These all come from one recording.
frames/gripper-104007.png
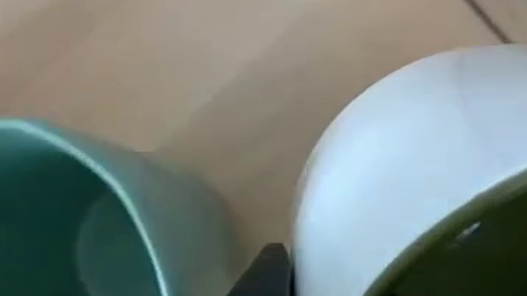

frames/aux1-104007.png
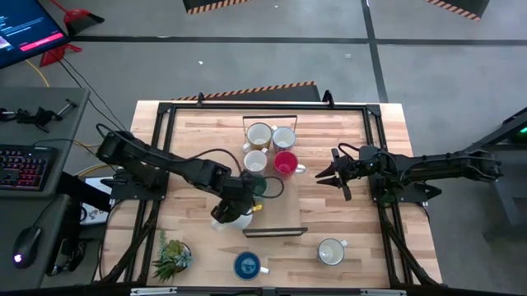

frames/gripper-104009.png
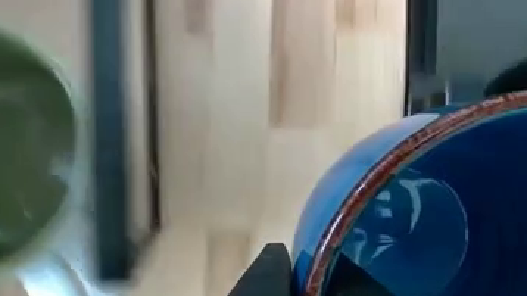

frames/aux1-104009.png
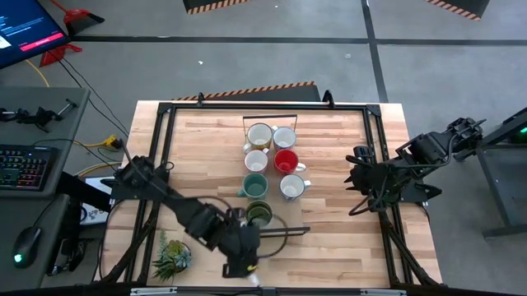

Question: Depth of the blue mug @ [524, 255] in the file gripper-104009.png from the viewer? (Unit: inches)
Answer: 5.3 in

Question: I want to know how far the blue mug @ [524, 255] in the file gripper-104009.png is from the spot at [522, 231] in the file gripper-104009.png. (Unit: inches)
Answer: 0.3 in

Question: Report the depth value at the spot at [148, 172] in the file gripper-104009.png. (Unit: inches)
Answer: 11.8 in

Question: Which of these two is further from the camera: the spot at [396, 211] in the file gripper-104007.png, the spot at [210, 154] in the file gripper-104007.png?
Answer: the spot at [210, 154] in the file gripper-104007.png

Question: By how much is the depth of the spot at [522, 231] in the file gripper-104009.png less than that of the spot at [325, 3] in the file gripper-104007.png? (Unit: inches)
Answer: 2.0 in

